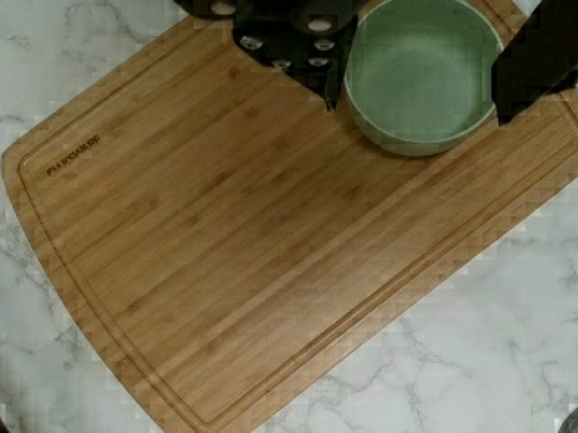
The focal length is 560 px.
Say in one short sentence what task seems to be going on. The gripper seems to be picking up or putting down a bowl.
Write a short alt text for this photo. A black gripper reaches over a green bowl resting on a wooden board on a marble-patterned surface.
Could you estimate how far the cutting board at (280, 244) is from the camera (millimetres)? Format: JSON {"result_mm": 433}
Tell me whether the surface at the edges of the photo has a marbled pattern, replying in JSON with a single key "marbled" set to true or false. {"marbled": true}
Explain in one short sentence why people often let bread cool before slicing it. Cooling lets the crumb set, so the bread slices cleanly instead of turning gummy or tearing.
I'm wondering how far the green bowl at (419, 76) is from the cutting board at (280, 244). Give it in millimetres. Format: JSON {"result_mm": 172}
